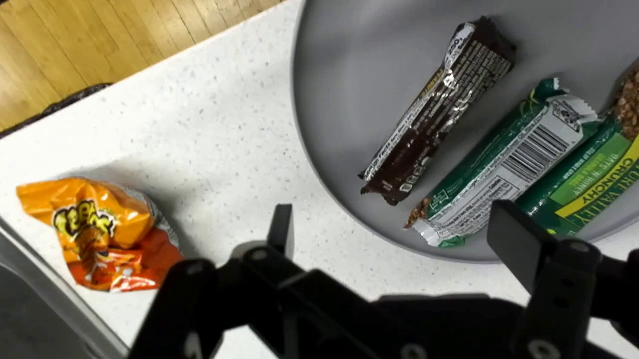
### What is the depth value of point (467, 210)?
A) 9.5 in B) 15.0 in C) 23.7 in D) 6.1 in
A) 9.5 in

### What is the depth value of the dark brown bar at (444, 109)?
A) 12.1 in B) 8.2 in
B) 8.2 in

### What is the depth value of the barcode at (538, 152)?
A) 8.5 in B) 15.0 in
A) 8.5 in

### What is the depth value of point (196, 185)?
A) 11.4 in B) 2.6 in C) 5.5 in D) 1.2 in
A) 11.4 in

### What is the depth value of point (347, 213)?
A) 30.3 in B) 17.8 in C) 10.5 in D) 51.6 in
C) 10.5 in

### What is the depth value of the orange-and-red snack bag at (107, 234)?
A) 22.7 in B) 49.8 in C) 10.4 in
C) 10.4 in

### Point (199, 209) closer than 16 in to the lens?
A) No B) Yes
B) Yes

